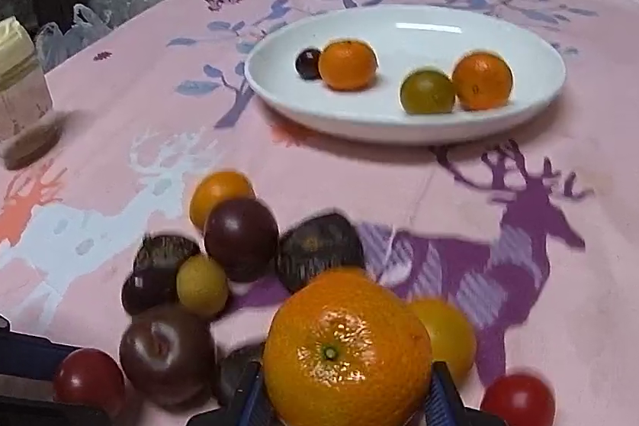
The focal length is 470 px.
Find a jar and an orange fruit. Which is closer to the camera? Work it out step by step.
Jar: at (0, 79), depth ~ 28.1 cm
Orange fruit: at (347, 350), depth ~ 10.2 cm
Comparison: 10.2 < 28.1
Answer: orange fruit
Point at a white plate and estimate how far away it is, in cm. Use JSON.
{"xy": [411, 37], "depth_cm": 41.6}
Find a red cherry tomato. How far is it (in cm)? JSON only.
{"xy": [521, 398], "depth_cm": 14.8}
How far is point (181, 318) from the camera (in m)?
0.174
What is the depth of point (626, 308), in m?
0.195
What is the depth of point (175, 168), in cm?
30.3
